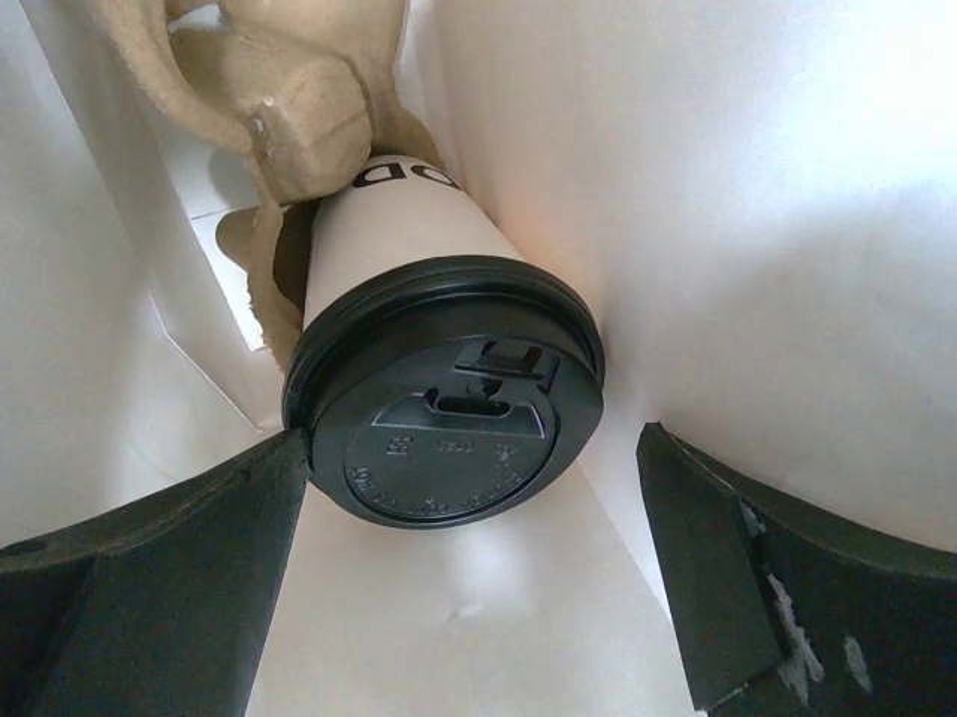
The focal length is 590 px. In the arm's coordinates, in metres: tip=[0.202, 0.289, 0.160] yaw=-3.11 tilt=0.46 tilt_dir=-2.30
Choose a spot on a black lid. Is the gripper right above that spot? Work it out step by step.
Black lid: at (443, 387)
Where the gripper would land: (473, 440)
Error right in the picture ≈ -0.008 m
Error up in the picture ≈ 0.019 m
Picture right, in the arm's axes = (cos(yaw), sin(yaw)) = (cos(-3.11), sin(-3.11)) = (-1.000, -0.032)
Picture up, in the arm's axes = (-sin(yaw), cos(yaw)) = (0.032, -1.000)
Move = error right × picture right + error up × picture up = -0.008 × (-1.000, -0.032) + 0.019 × (0.032, -1.000) = (0.009, -0.019) m
Target = tip + move = (0.202, 0.289) + (0.009, -0.019) = (0.211, 0.270) m
Distance to move = √(0.009² + (-0.019)²) = 0.021 m
Lined up (within 0.02 m)? 0.021 ≥ 0.02, so no
